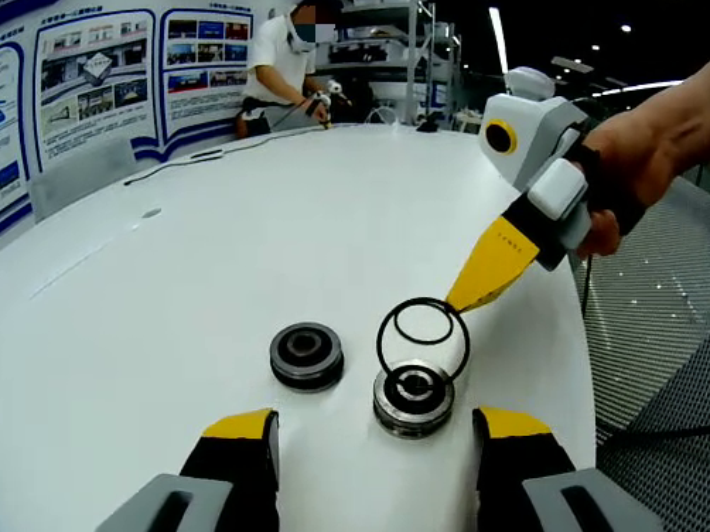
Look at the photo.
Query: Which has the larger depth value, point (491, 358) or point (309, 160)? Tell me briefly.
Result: Looks like point (309, 160).
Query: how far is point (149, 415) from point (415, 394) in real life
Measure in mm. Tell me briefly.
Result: It's about 155 mm.
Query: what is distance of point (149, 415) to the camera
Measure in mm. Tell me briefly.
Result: Maybe 131 mm.
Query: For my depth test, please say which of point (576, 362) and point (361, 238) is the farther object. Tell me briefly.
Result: Point (361, 238) is farther.
